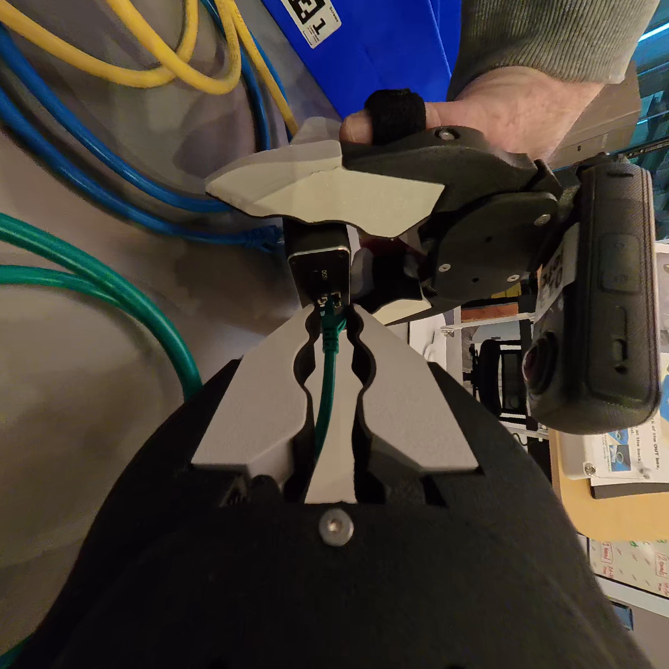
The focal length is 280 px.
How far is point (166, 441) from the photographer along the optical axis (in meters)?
0.068

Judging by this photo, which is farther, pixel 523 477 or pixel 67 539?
pixel 67 539

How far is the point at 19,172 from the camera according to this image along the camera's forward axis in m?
0.102

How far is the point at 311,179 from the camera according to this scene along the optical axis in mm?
102

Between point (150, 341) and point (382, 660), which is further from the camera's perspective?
point (150, 341)

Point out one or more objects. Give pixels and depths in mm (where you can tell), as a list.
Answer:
- blue box [380, 43]: 214 mm
- green plug [331, 327]: 142 mm
- green cord [327, 380]

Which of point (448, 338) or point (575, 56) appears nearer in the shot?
point (575, 56)

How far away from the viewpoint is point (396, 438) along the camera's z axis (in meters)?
0.070

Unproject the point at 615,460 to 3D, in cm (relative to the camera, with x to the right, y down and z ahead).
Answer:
(30.0, 13.5, 30.0)

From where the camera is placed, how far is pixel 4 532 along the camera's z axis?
0.094m

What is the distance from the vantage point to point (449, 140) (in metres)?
0.096

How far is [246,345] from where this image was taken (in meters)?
0.176

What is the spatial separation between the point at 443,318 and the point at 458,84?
39.8cm

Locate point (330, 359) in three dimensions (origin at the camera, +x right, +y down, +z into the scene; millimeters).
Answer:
(-2, 12, 141)

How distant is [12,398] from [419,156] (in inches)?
6.45

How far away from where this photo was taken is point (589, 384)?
0.086 metres

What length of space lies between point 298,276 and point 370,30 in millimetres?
220

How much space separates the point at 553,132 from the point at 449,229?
0.075m
